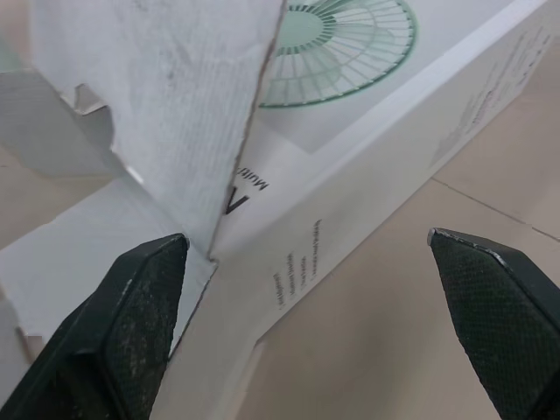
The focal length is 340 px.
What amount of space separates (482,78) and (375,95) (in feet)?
0.21

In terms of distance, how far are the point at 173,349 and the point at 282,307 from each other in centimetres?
6.7

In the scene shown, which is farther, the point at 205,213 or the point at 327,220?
the point at 327,220

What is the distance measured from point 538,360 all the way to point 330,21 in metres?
0.16

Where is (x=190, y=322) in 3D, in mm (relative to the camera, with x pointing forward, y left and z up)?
(93, 25, -31)

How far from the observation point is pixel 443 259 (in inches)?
3.73

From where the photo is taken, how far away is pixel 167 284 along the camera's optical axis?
0.268ft

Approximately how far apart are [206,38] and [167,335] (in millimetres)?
69

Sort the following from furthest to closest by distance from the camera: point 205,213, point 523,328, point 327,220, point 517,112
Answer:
1. point 517,112
2. point 327,220
3. point 205,213
4. point 523,328

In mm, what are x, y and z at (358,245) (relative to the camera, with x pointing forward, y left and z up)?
(176, -39, -18)

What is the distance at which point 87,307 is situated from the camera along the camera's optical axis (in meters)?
0.06

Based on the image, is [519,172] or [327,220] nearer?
[327,220]

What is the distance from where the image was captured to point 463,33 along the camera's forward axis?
0.14m

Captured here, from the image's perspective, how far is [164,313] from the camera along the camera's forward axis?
0.08m

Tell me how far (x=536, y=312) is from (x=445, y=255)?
0.03 meters

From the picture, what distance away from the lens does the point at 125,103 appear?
108 millimetres

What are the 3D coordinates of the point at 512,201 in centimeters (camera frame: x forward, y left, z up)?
(18.2, -12.3, 0.5)

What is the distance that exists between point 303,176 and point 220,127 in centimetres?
3.6

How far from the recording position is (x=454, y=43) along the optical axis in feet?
0.46

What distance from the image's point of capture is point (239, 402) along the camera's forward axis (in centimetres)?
14.4

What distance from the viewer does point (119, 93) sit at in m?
0.11

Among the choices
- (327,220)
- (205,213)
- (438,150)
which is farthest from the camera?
(438,150)

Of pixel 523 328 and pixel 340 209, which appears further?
pixel 340 209
